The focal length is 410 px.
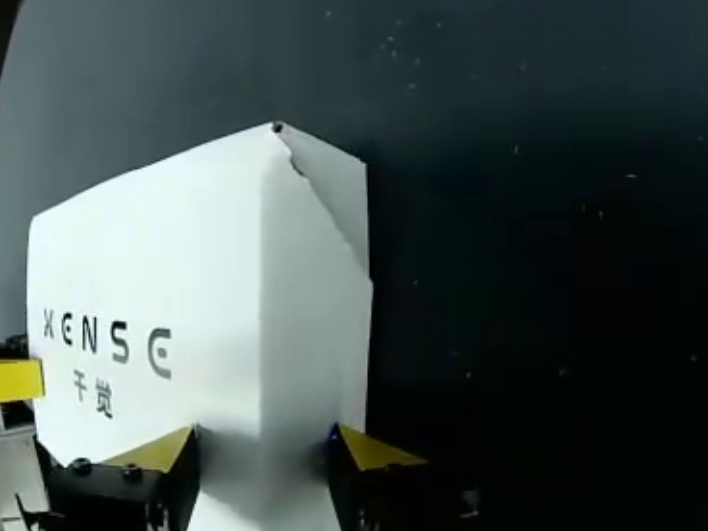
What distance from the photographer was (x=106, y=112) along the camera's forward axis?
0.21 m

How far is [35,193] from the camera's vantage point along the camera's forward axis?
0.29 metres

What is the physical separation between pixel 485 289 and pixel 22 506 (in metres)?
2.02

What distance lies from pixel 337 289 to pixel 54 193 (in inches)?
11.23

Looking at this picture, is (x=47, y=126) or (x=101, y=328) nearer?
(x=101, y=328)

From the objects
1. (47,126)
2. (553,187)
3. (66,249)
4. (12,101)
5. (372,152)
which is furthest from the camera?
(12,101)

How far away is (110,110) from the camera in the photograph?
20.9cm

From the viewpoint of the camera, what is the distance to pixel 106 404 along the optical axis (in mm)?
131

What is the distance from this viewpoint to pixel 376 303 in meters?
0.12

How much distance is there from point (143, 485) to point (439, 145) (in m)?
0.11

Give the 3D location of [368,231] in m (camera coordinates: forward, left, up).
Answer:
(0.122, -0.004, 0.010)

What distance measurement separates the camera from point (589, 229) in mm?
90

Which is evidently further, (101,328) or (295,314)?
(101,328)

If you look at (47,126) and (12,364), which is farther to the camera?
(47,126)

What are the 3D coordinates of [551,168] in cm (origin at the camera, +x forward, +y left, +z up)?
(9.5, -5.2, 2.5)

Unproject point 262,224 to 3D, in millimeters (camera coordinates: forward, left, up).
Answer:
(94, 21, 10)

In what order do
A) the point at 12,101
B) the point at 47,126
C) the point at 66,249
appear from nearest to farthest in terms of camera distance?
the point at 66,249 < the point at 47,126 < the point at 12,101

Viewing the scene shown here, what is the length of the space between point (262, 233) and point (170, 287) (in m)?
0.04

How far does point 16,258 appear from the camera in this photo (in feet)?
1.09

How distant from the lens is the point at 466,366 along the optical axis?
10.6 centimetres

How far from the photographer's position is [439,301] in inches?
4.34

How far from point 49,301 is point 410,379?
7.16 inches

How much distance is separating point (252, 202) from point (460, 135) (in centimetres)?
6.0
